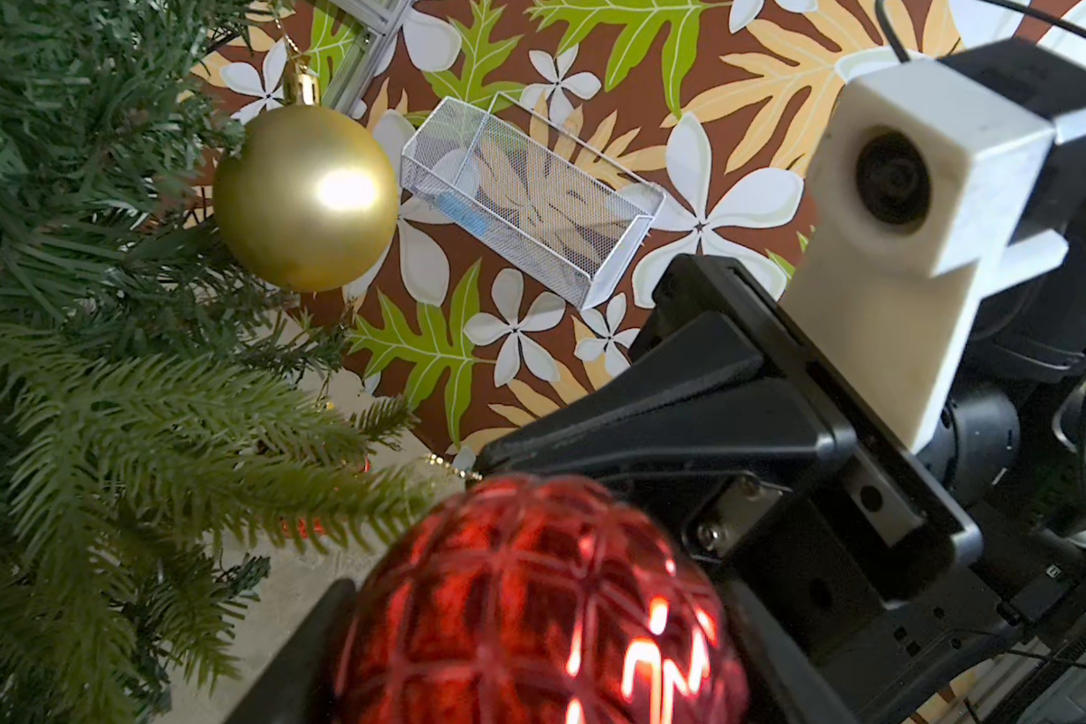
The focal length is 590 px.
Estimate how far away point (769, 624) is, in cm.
7.9
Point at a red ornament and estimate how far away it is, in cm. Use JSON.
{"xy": [537, 672], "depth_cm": 6.0}
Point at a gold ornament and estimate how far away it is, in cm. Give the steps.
Position in the image: (308, 190)
Opposite edges: (230, 248), (363, 127)
Apparent size = sqrt((363 - 230)**2 + (248 - 127)**2) = 180 px
True size ~ 5.3 cm
Distance from the camera = focal length * true size / apparent size = 590 * 5.3 / 180 = 17.4 cm
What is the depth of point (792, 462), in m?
0.142
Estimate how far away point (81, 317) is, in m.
0.177
